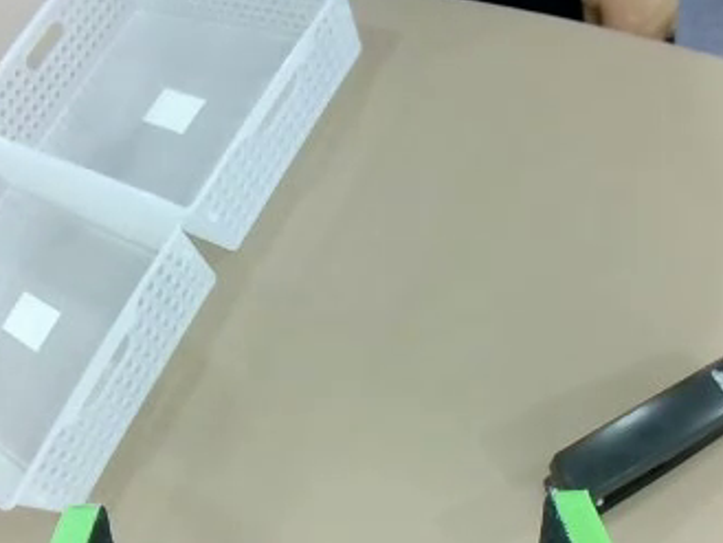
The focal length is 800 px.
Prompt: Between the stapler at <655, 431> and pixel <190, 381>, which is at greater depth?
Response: pixel <190, 381>

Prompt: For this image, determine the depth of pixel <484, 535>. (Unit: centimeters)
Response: 42 cm

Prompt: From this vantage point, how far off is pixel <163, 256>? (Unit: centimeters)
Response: 48 cm

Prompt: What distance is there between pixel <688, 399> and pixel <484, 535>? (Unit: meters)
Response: 0.13 m

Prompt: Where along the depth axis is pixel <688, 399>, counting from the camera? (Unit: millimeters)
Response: 376 mm

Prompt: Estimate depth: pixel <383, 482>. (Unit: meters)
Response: 0.45 m

